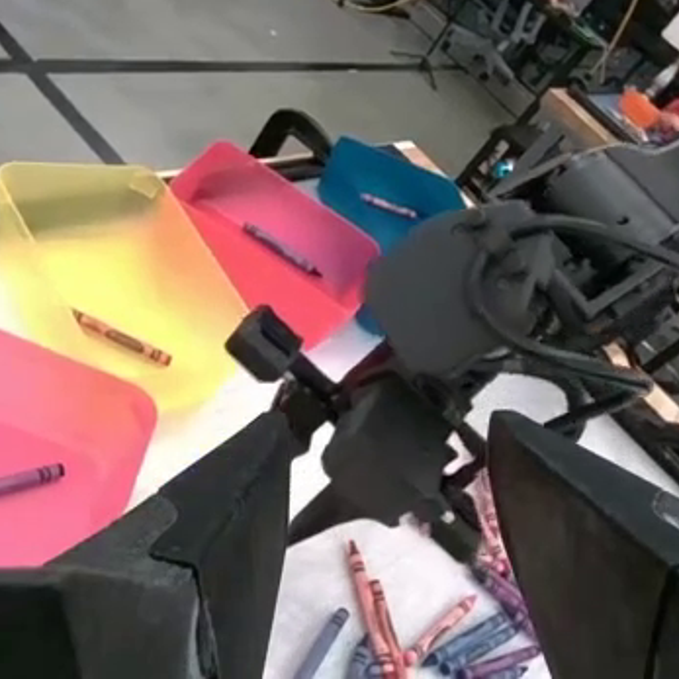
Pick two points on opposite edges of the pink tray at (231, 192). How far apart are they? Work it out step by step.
Physical size ≈ 20.5 cm
Edge pixels: (176, 176), (359, 306)
Size in the image = √((359 − 176)² + (306 − 176)²) = 224 px
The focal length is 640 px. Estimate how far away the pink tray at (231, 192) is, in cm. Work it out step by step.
Distance = focal length × physical size ÷ size in the image = 640 × 20.5 ÷ 224 = 58.6 cm
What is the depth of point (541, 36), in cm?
471.3
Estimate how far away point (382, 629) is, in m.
0.425
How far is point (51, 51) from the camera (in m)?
2.290
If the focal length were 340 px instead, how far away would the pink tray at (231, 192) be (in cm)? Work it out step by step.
Distance = focal length × physical size ÷ size in the image = 340 × 20.5 ÷ 224 = 31.1 cm
